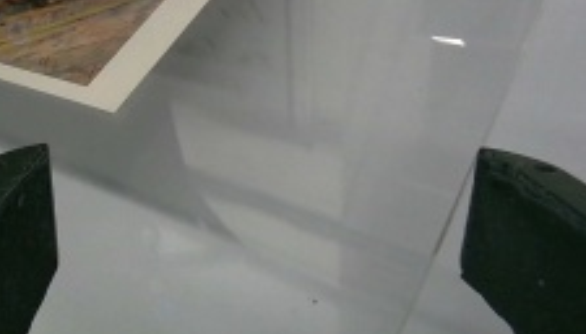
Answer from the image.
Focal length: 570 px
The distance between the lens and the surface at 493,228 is 9.5 cm.
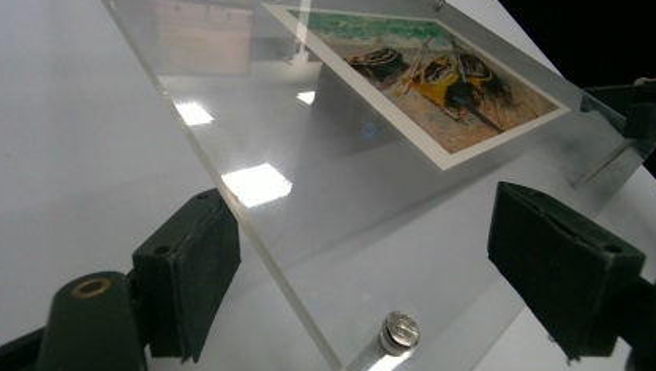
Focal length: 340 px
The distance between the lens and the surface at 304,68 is 14.4 cm.
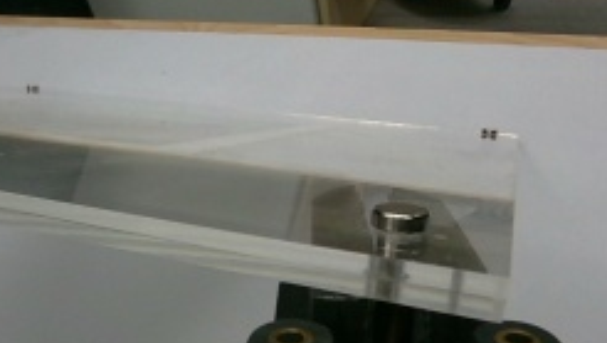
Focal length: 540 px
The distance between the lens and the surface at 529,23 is 160.1 cm.
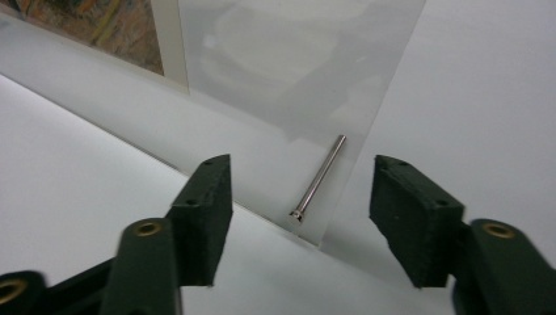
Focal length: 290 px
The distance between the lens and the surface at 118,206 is 14.6 cm.
